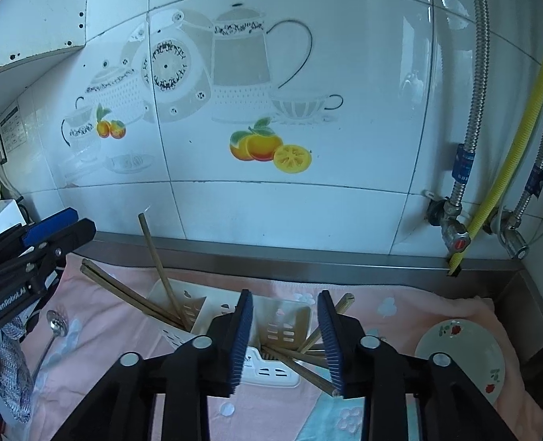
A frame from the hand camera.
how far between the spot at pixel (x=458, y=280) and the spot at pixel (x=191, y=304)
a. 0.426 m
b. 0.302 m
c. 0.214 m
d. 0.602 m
a.

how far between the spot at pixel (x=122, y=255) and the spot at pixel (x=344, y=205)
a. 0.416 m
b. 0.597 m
a.

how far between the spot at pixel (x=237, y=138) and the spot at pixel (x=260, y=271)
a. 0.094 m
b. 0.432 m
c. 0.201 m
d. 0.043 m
c.

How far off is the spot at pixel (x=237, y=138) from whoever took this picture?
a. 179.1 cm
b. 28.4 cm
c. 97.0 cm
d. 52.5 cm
b.

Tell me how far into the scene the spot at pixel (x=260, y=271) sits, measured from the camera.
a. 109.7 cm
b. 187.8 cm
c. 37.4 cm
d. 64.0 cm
c.

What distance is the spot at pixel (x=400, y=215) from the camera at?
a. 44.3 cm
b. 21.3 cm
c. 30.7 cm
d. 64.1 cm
c.

